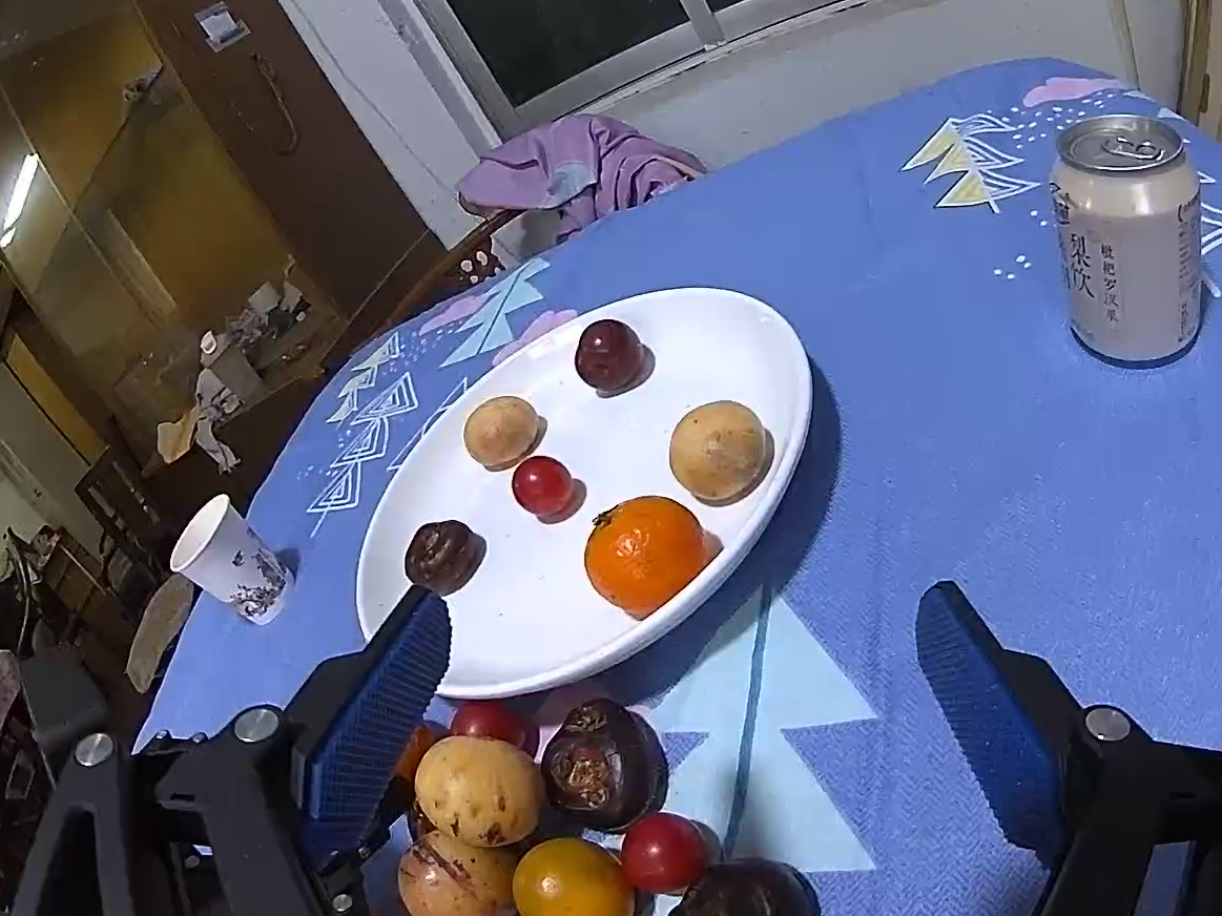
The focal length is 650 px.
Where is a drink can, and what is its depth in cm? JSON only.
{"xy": [1122, 185], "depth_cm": 18.1}
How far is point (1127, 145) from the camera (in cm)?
18.7
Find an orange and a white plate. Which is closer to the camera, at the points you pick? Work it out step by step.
Orange: at (649, 545), depth ≈ 22.5 cm
White plate: at (533, 626), depth ≈ 27.0 cm
Depths: 22.5 < 27.0
Closer to the camera: orange
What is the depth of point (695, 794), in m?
0.19
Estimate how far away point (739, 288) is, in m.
0.41
